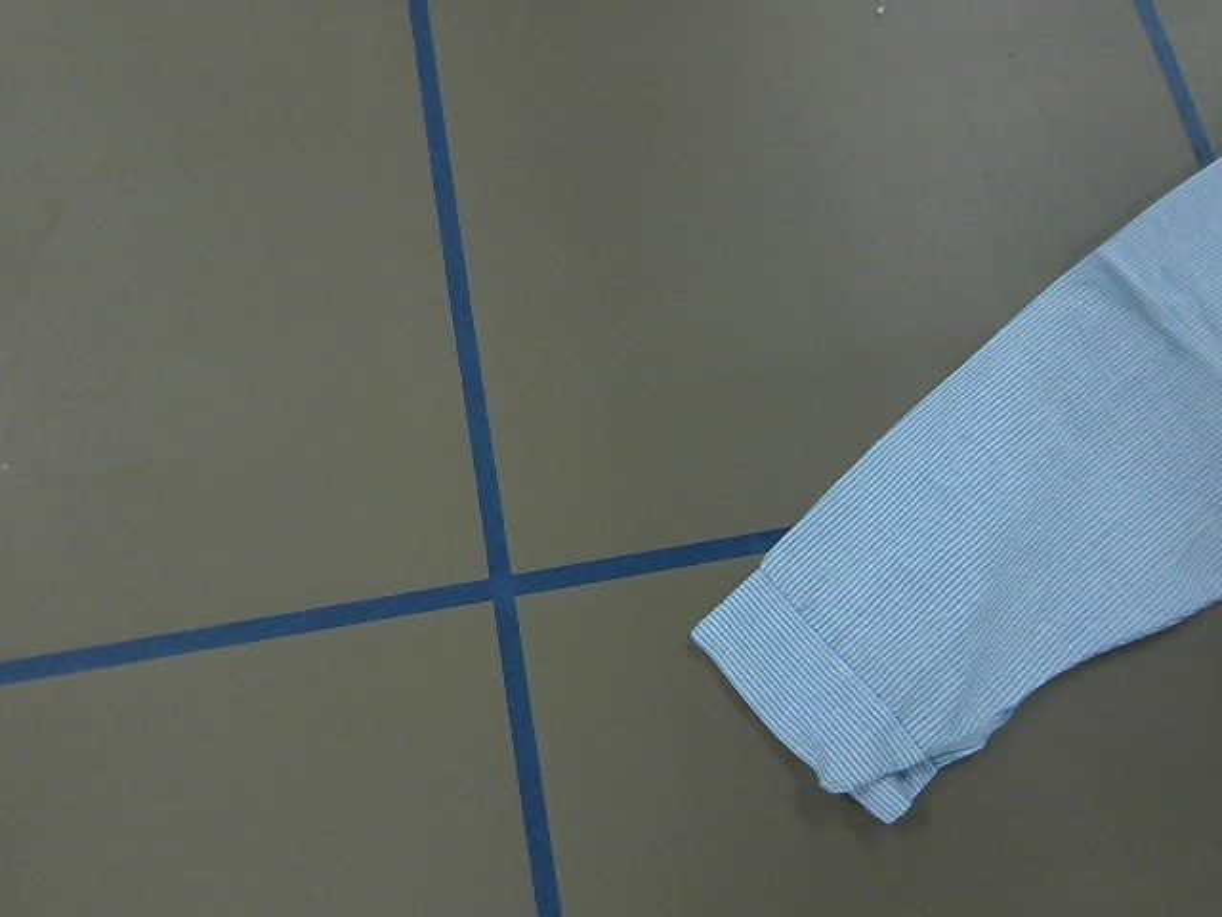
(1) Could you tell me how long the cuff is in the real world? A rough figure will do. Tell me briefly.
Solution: In real life, the cuff is about 12 cm long.
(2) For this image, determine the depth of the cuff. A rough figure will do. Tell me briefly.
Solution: The cuff sits 40 cm from the camera.
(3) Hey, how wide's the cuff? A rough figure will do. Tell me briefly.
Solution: The estimated width of the cuff is 4 cm.
